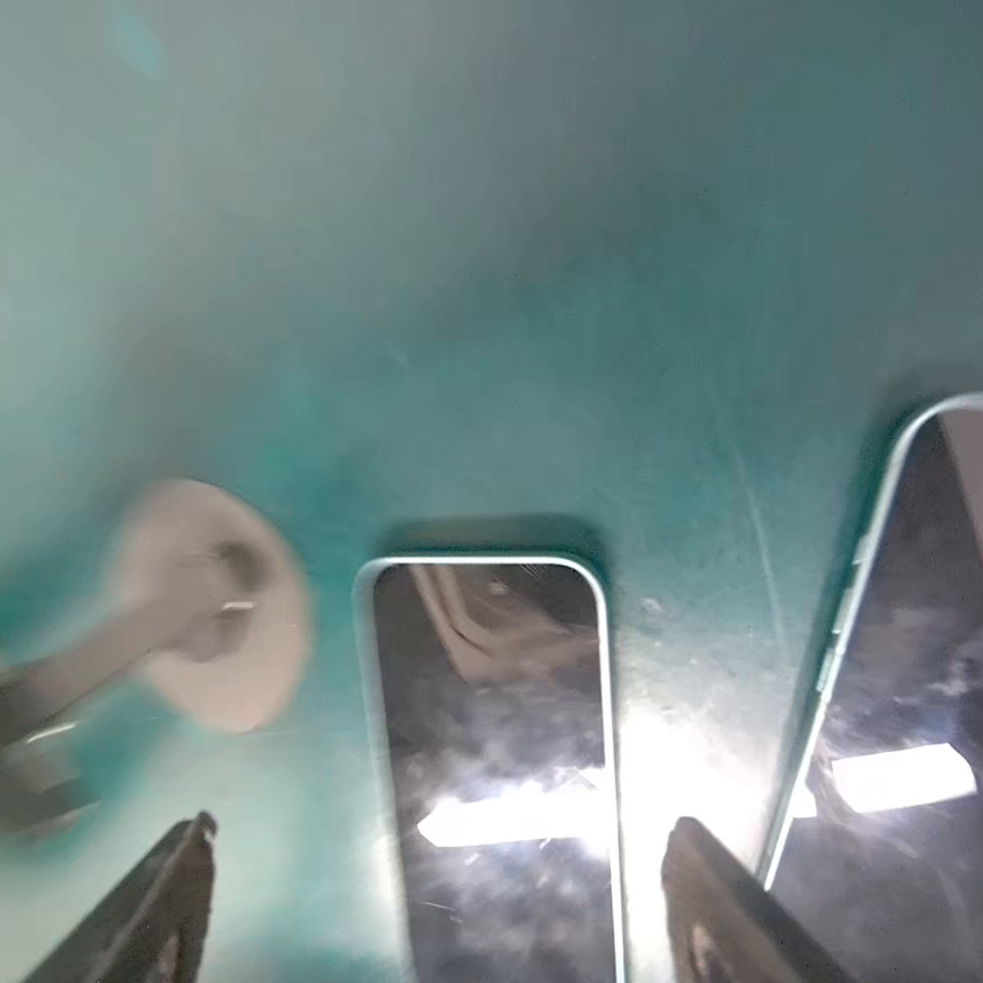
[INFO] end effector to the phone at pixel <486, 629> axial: 84 mm
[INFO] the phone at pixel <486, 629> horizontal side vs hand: right
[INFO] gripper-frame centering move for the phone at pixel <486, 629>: 17 mm right / 20 mm down
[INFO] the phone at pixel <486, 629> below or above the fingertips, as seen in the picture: above
